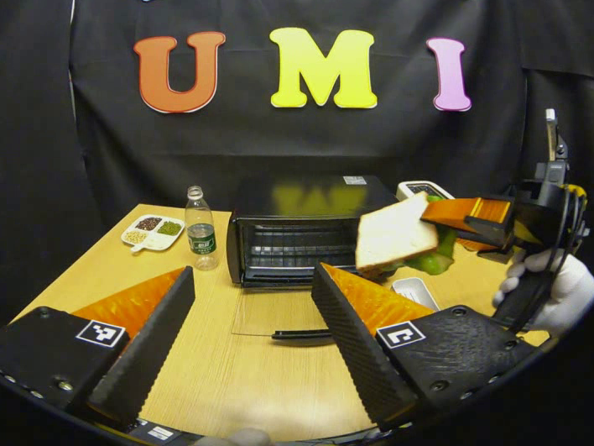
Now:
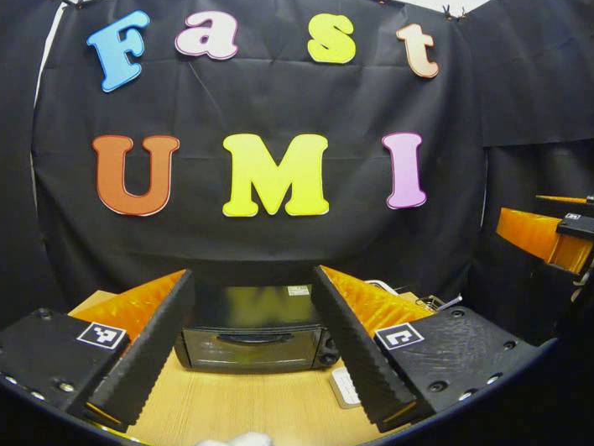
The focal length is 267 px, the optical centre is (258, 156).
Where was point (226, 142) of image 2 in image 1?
[273, 35]
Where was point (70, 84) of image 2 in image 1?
[106, 1]
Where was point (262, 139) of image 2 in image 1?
[308, 32]
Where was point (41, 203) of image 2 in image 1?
[80, 116]
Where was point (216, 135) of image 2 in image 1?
[263, 29]
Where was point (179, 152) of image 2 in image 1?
[226, 46]
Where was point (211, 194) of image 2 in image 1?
[258, 85]
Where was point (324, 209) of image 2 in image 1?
[372, 103]
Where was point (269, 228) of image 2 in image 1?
[318, 120]
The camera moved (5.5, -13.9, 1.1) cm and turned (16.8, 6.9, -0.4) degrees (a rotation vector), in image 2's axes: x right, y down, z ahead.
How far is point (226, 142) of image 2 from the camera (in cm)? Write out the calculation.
In image 1: (273, 35)
Lens distortion: too large to triangulate
Estimated depth ≈ 86.9 cm
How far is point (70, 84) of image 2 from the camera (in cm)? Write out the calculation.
In image 1: (106, 1)
Lens distortion: too large to triangulate
Estimated depth ≈ 82.8 cm
